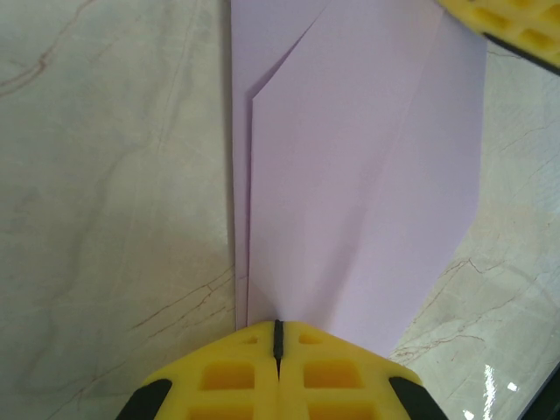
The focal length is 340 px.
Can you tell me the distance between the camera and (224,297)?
3.24 inches

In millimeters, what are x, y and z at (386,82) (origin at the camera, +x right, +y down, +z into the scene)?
(30, -35, 94)

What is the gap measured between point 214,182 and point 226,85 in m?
0.02

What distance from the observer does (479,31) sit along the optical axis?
0.10m

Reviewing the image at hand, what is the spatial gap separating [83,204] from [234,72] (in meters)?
0.04

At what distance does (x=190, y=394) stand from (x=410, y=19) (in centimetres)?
10.4

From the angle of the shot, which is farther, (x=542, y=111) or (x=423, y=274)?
(x=542, y=111)

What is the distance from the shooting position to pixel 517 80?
13.1cm

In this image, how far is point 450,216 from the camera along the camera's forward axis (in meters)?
0.13

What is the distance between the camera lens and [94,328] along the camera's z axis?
0.07 m

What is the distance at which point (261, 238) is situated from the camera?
0.274 ft

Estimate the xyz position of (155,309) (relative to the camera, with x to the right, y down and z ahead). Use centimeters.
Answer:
(-2.6, 2.1, 7.3)

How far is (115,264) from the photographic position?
6.7 centimetres

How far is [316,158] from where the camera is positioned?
0.09 metres

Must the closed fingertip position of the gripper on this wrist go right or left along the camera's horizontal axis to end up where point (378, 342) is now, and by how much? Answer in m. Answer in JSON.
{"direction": "right", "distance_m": 0.036}

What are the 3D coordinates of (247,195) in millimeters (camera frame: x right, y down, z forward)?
(-6, -4, 79)

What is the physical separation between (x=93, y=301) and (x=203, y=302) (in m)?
0.02

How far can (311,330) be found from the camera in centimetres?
8.2

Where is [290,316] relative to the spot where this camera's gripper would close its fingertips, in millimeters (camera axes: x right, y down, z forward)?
(4, -6, 2)

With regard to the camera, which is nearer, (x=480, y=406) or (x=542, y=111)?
(x=542, y=111)

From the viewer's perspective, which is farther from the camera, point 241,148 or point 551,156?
point 551,156

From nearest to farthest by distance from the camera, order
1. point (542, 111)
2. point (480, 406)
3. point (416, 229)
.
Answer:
point (416, 229) → point (542, 111) → point (480, 406)

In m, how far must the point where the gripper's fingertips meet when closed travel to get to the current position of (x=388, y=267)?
0.04

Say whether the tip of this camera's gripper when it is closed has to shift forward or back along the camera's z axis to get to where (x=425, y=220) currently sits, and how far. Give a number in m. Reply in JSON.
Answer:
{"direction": "forward", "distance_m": 0.027}

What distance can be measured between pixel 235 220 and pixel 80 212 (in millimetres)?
31

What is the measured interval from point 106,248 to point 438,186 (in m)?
0.11

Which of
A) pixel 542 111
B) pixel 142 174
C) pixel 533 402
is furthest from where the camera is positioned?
pixel 533 402
